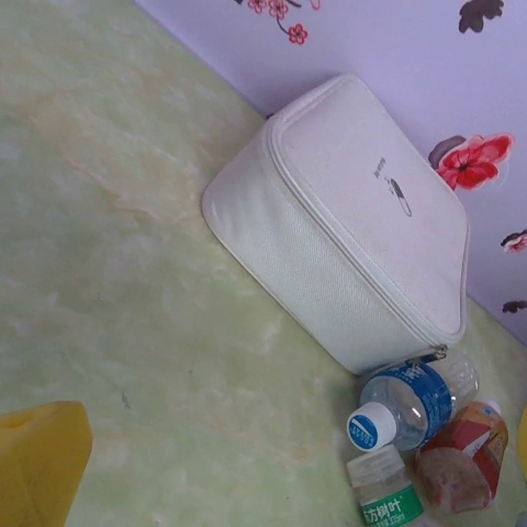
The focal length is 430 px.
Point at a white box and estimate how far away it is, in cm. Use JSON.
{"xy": [352, 220], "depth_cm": 31.6}
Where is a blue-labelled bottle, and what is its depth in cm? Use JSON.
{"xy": [418, 397], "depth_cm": 32.6}
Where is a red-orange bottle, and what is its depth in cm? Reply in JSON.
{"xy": [462, 456], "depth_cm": 34.4}
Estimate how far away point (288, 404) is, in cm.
31.5
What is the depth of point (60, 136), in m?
0.288
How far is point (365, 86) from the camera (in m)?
0.471
